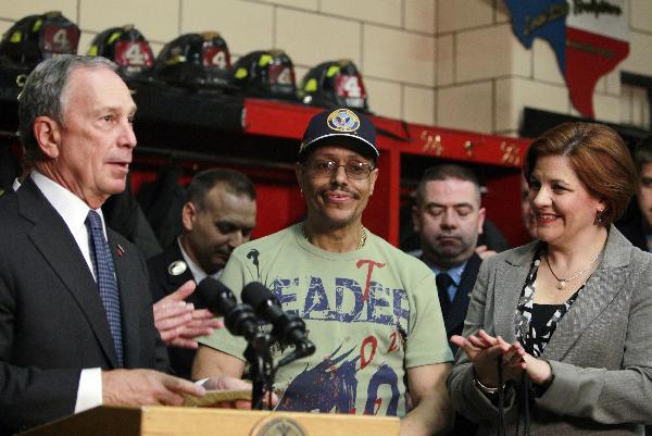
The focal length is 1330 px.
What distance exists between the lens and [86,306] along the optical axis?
2938 mm

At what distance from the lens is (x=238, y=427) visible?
96.4 inches

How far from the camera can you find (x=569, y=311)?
3410 millimetres

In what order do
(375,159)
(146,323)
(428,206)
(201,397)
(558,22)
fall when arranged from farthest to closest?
(558,22), (428,206), (375,159), (146,323), (201,397)

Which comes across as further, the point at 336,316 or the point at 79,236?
the point at 336,316

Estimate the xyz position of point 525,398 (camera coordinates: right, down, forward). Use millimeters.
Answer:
(497, 450, 3326)

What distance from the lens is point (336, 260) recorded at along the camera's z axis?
373 centimetres

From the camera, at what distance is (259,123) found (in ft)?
18.9

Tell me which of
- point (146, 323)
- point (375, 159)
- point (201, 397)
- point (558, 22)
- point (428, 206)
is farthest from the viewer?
point (558, 22)

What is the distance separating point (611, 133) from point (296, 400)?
111cm

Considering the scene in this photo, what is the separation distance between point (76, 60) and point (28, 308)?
0.63 m

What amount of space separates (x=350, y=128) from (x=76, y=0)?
2773 millimetres

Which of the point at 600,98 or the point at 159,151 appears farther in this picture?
the point at 600,98

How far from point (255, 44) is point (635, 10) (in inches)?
96.3

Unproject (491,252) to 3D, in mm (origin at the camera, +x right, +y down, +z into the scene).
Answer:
(692, 145, 5574)

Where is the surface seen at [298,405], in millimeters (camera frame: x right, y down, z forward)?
(-74, 499, 3562)

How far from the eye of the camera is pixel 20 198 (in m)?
3.02

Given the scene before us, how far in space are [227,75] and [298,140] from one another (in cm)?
47

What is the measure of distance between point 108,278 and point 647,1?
5.65 meters

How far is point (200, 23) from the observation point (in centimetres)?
666

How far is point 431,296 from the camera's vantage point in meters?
3.77

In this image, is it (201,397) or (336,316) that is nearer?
(201,397)

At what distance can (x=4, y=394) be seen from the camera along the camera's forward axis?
2744mm
